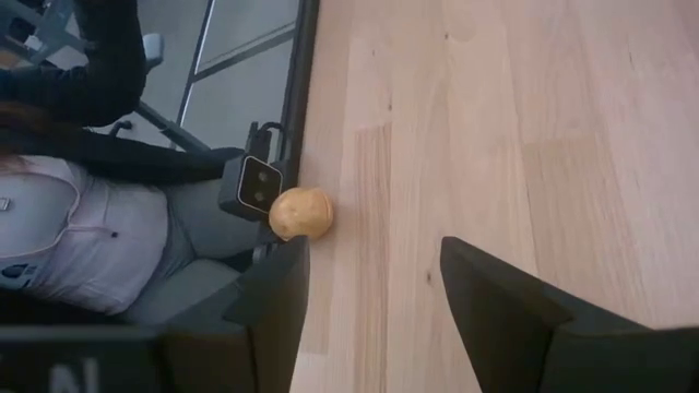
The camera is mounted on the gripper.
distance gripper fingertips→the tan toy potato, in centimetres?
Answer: 16.9cm
